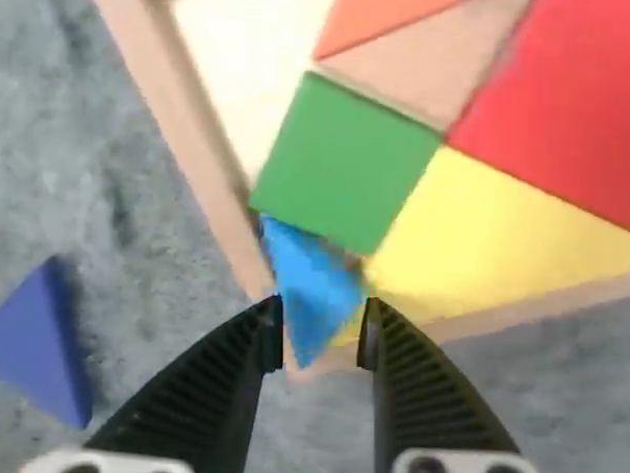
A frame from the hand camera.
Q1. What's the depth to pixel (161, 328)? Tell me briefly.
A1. From the lens, pixel (161, 328) is about 157 mm away.

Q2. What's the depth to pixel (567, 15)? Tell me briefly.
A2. From the lens, pixel (567, 15) is about 108 mm away.

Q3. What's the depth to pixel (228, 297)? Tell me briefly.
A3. From the lens, pixel (228, 297) is about 151 mm away.

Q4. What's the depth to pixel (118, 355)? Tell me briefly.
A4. From the lens, pixel (118, 355) is about 161 mm away.

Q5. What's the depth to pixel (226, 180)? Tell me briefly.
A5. From the lens, pixel (226, 180) is about 127 mm away.

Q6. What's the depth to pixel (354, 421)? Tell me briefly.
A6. From the lens, pixel (354, 421) is about 176 mm away.

